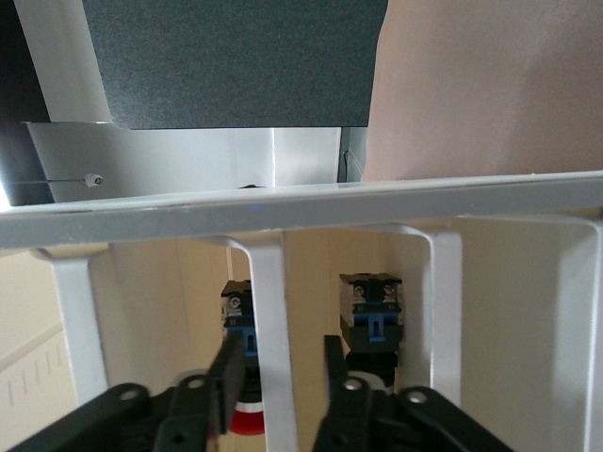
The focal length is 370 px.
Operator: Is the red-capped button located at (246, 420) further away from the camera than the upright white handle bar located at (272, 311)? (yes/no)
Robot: yes
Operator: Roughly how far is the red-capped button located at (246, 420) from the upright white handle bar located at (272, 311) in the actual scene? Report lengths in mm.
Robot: 93
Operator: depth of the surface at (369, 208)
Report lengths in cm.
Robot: 12.3
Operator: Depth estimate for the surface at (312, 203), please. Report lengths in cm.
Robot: 12.1
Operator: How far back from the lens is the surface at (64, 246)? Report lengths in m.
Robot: 0.127
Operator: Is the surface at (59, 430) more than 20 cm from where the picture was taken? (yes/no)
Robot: no
